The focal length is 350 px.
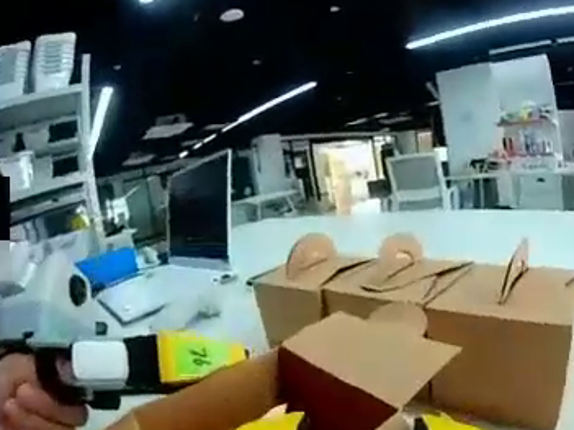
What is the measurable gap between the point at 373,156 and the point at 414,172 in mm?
2620

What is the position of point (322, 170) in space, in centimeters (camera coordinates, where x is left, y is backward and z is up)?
(-53.5, -523.3, 67.5)

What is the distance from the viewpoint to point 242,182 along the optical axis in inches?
210.05

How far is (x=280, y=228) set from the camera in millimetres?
1310

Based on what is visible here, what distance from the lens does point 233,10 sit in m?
2.81

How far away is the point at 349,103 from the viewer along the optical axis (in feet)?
16.48

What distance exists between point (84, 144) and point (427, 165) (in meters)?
2.44

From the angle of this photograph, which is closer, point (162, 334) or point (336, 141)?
point (162, 334)

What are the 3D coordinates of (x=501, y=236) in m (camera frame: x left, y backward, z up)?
(-0.435, -0.609, -0.035)

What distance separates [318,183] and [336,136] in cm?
78.7

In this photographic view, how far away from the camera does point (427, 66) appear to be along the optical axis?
4.45 m

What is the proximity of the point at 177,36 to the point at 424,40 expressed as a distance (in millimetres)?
2734

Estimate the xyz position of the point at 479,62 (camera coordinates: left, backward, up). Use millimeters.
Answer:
(-2600, -4053, 2296)

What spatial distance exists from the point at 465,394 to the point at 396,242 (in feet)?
0.44

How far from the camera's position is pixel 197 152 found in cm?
576.2

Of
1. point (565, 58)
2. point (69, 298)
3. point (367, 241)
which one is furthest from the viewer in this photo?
point (565, 58)

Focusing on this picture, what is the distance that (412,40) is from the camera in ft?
11.75

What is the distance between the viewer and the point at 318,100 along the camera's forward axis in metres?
5.11

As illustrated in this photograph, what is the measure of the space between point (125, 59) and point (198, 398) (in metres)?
3.94

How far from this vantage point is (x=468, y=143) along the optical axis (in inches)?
170.84

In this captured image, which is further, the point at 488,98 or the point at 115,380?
the point at 488,98

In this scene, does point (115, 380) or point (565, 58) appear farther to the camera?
point (565, 58)

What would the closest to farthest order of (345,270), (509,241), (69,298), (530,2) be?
(69,298) < (345,270) < (509,241) < (530,2)
